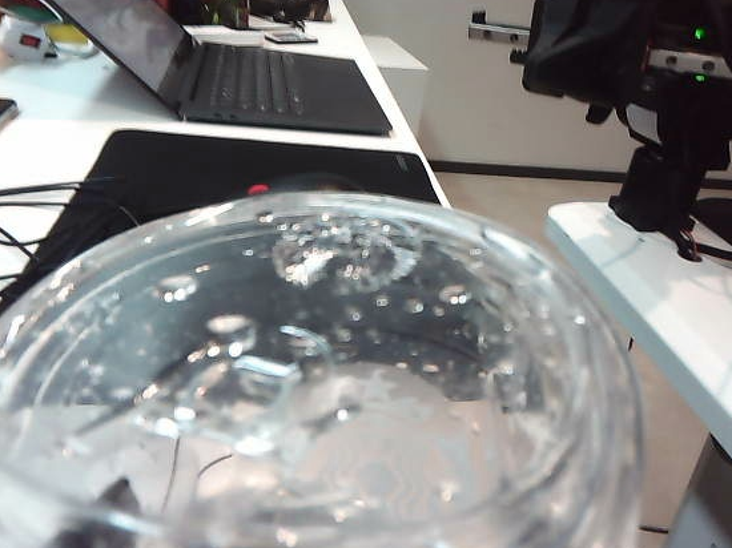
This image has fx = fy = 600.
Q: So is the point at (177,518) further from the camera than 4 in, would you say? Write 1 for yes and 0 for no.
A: 1
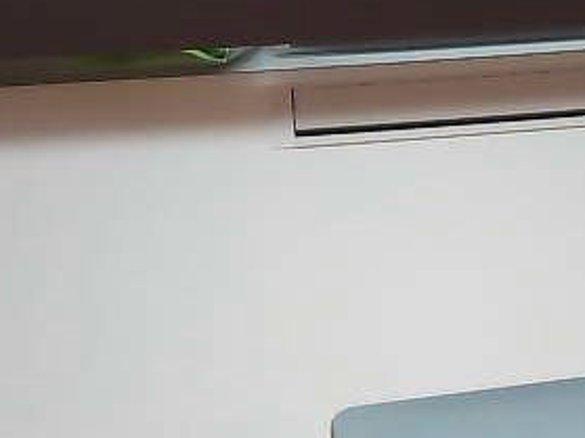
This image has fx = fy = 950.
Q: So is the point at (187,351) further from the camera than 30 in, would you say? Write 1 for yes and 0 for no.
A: 0
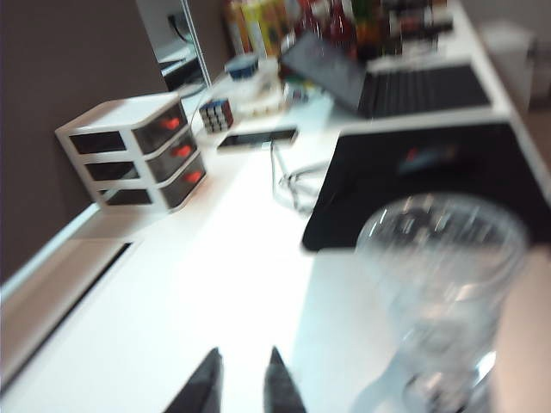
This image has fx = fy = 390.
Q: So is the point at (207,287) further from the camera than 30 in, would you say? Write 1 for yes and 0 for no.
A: 0
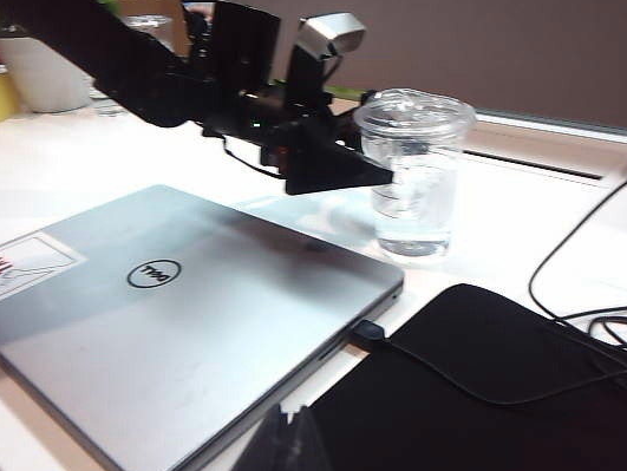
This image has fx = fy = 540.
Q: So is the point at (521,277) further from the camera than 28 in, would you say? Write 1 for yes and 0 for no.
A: 0
